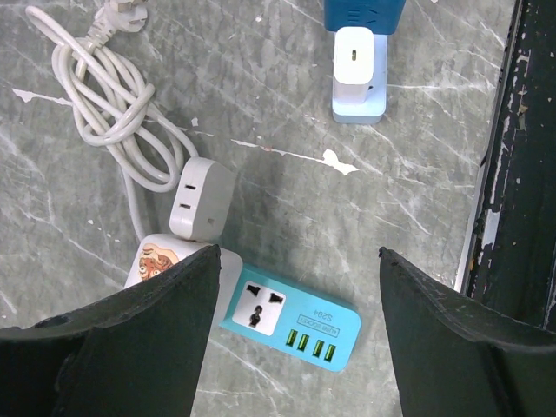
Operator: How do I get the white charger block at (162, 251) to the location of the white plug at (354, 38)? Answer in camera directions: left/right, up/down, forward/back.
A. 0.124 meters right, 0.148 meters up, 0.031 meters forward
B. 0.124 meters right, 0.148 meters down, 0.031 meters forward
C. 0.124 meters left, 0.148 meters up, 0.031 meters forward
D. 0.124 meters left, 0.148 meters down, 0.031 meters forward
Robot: A. 0.124 meters right, 0.148 meters up, 0.031 meters forward
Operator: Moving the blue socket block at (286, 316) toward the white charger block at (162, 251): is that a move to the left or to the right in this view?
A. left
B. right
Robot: A. left
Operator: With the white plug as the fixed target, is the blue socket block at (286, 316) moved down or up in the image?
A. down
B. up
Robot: B. up
